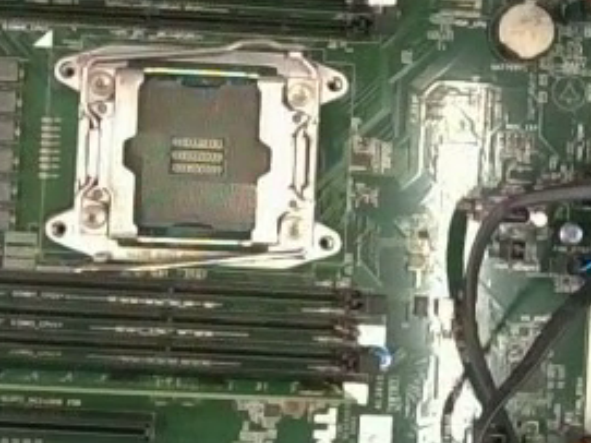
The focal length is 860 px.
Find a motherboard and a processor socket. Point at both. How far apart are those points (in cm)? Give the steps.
Motherboard: pixel (131, 171), depth: about 30.2 cm
Processor socket: pixel (195, 138), depth: about 30.2 cm
Difference across the image: about 2.5 cm
Depth difference = 30.2 - 30.2 = 0.0 cm
Total distance = sqrt(difference across the image^2 + depth difference^2) = sqrt(2.5^2 + 0.0^2) = 2.5 cm
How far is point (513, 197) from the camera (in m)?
0.286
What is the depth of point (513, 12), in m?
0.304
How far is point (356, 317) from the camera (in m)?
0.300
